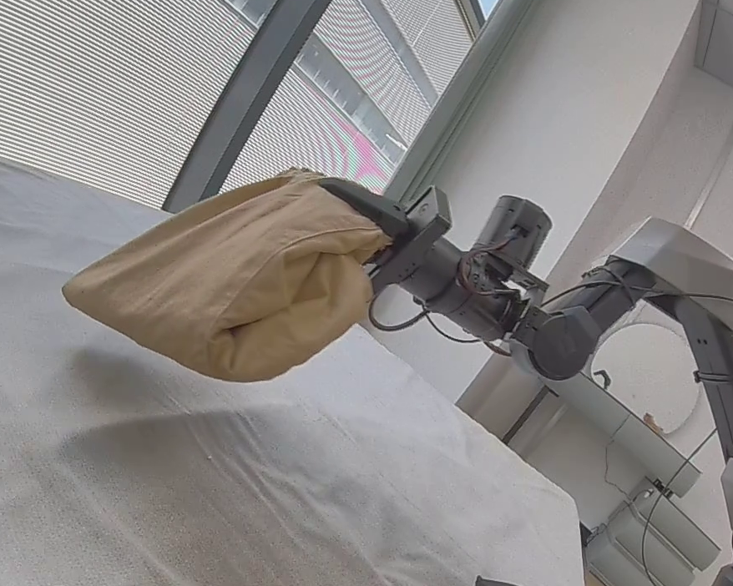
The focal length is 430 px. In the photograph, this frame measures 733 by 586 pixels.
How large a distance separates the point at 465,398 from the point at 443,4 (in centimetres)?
196.3

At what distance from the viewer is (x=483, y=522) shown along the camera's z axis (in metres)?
0.575

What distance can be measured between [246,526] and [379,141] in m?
2.031

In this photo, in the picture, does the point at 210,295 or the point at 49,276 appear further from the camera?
the point at 49,276

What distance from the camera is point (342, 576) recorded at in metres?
0.301

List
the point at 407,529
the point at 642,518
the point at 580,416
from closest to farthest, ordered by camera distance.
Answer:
the point at 407,529
the point at 642,518
the point at 580,416

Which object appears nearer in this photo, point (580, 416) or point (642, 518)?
point (642, 518)

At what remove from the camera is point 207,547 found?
0.243 meters

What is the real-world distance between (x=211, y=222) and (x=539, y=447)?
269.9cm

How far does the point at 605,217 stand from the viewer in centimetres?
240.3

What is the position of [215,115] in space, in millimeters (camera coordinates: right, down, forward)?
(-510, -655, 1467)

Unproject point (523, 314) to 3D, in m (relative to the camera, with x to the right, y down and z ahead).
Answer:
(0.147, 0.017, 0.407)

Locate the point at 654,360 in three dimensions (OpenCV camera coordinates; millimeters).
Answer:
(1750, 330, 2432)

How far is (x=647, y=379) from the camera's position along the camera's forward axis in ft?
7.963

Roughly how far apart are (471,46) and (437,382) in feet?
5.825

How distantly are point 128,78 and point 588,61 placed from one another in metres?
2.210

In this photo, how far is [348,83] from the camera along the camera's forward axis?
176.8 centimetres

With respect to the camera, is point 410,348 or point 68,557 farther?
point 410,348

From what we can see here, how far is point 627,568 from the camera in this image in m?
1.920

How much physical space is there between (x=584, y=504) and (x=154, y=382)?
9.155 ft

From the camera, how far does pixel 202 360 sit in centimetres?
24.9

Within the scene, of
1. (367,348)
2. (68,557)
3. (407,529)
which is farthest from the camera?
(367,348)

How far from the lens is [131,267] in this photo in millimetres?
286
